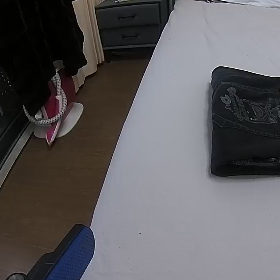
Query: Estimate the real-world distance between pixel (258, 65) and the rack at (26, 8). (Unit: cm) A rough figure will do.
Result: 95 cm
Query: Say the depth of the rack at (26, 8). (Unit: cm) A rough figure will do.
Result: 89 cm
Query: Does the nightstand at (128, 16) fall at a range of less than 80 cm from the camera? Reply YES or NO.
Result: NO
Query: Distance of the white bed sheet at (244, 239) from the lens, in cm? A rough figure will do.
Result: 20 cm
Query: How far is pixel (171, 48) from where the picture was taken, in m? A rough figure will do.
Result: 0.57 m
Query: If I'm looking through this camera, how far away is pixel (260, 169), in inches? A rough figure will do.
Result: 10 in
